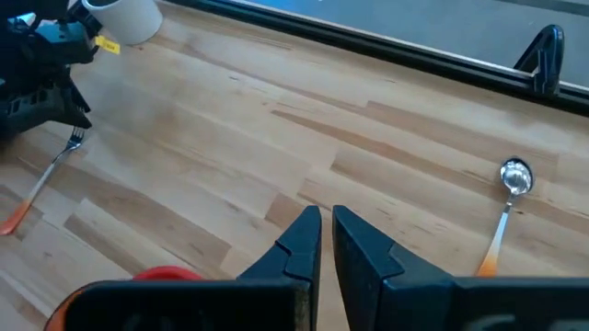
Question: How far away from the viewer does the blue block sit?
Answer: I'd need a view that shows the blue block, and this one doesn't.

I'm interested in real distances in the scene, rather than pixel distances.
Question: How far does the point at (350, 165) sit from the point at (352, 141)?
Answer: approximately 3.5 centimeters

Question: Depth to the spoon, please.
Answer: approximately 32.6 centimeters

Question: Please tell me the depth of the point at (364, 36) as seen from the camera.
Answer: approximately 43.2 centimeters

